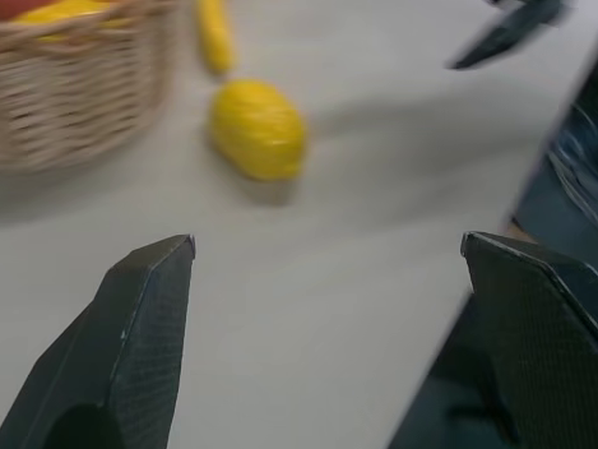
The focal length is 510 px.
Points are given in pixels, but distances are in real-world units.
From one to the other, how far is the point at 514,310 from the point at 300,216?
9.02 inches

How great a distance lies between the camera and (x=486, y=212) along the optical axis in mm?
350

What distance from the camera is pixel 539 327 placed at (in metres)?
0.077

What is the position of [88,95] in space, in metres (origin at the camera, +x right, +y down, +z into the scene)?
(-0.107, -0.066, 0.250)

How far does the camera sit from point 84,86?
244 mm

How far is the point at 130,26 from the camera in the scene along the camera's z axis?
9.22 inches

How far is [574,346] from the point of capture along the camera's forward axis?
6.9cm

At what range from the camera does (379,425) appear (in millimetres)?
262

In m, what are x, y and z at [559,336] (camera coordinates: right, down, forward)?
(0.036, 0.015, 0.072)

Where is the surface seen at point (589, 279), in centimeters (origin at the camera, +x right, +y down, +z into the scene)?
(4.2, 0.8, 7.4)

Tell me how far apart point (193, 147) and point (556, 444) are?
0.278m

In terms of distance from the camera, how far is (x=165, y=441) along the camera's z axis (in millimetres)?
77

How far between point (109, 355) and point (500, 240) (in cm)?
7.0

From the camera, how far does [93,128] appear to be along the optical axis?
26.8 centimetres

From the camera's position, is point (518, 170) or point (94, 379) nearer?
point (94, 379)

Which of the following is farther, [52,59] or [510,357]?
[52,59]

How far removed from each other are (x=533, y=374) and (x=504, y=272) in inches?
0.72

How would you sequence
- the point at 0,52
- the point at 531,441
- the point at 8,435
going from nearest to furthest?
the point at 8,435 → the point at 531,441 → the point at 0,52

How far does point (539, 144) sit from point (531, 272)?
0.354 metres

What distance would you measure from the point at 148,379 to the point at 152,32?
22.0cm

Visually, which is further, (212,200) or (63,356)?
(212,200)

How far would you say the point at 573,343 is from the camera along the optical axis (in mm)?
69

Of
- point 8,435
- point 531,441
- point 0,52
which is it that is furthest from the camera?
point 0,52
